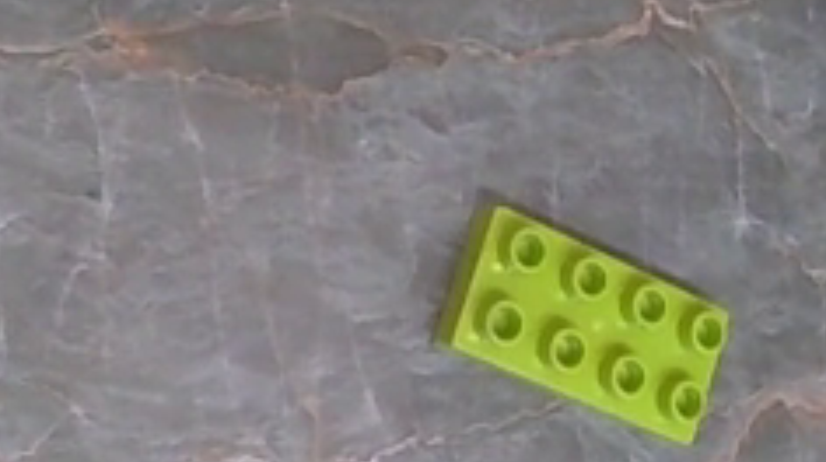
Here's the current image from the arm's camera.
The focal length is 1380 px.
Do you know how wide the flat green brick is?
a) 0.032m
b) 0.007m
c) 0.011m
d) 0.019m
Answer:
a
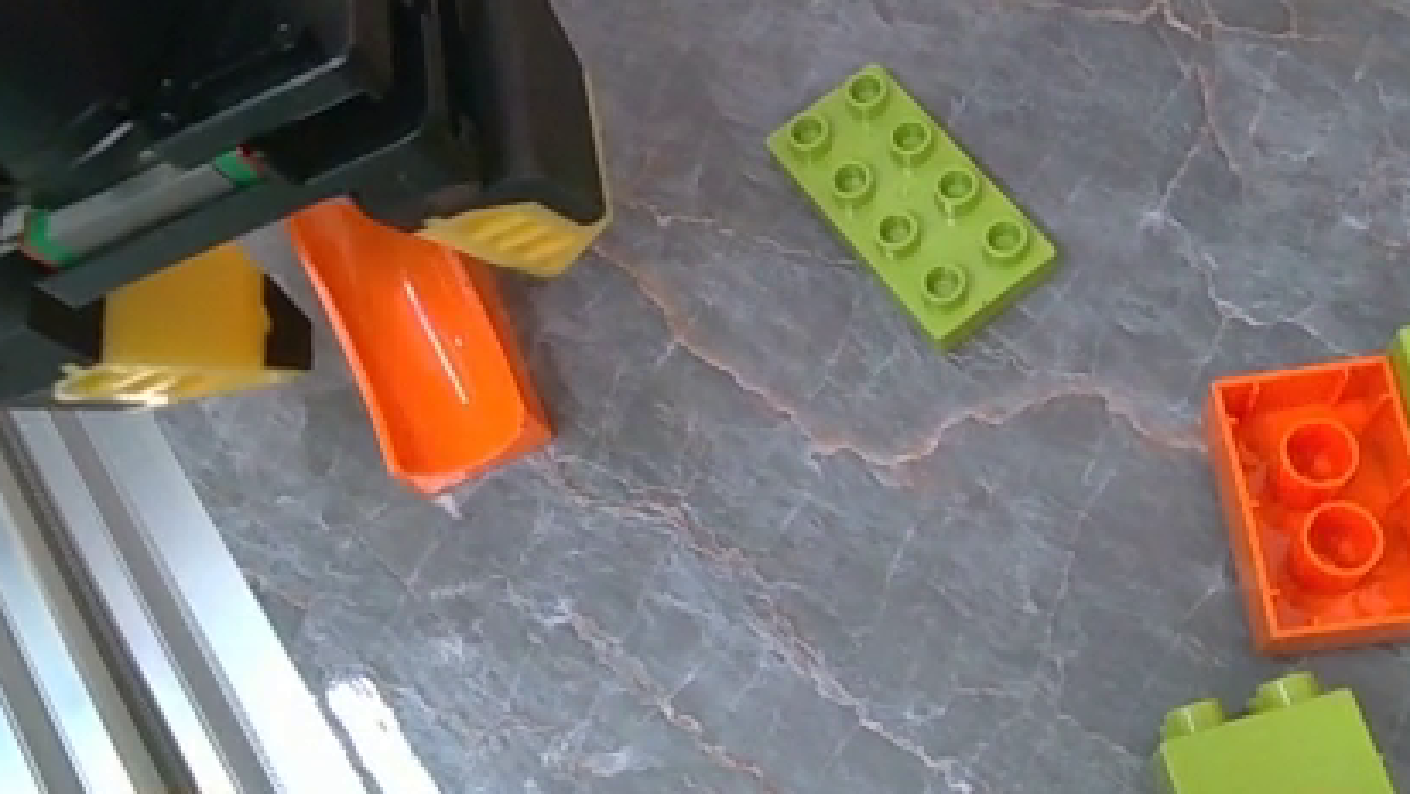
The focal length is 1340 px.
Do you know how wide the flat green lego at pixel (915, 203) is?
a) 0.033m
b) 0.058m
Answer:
a
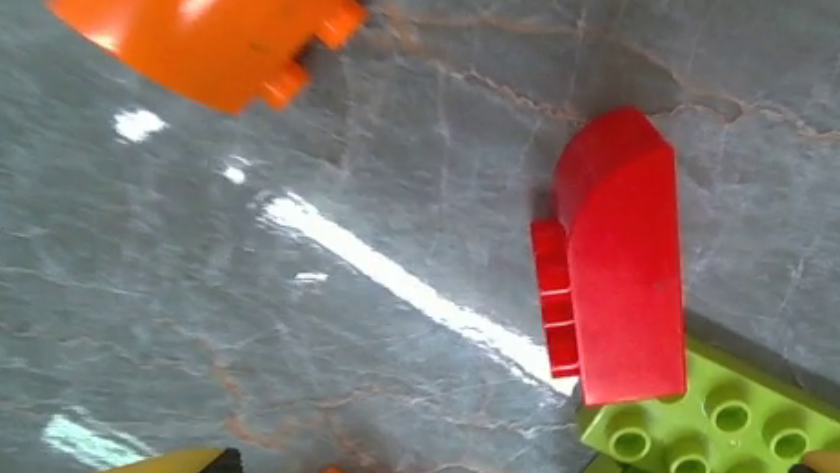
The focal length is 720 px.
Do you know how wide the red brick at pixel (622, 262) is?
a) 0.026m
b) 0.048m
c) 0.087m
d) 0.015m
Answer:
a
